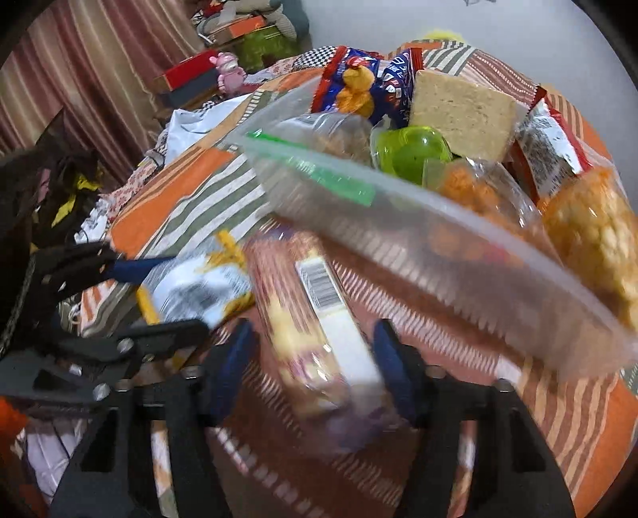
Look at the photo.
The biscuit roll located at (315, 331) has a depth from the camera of 10.5 centimeters.
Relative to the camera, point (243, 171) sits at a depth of 21.4 centimeters.
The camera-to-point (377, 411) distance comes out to 8.8 centimeters.
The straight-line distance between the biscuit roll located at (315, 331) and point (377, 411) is 4.5 centimeters.
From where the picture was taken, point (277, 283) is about 12.0 centimeters away.
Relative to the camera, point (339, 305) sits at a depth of 11.2 centimeters.
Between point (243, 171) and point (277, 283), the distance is 14.3 centimeters.
